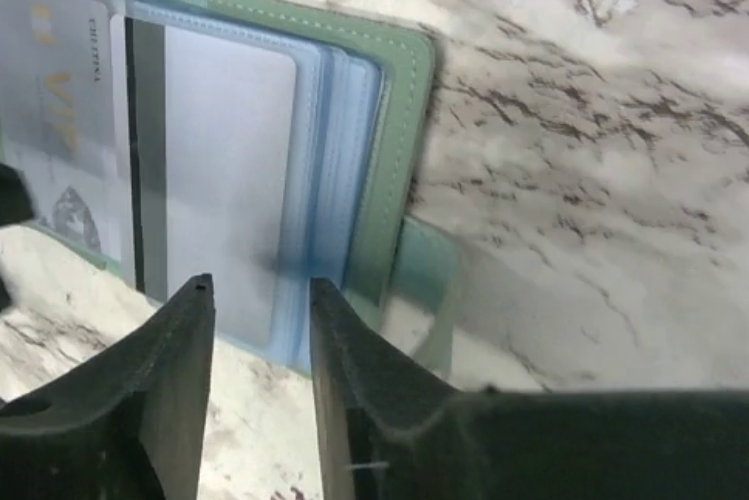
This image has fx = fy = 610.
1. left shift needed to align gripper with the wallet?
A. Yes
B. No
A
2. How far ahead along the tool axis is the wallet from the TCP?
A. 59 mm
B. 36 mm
B
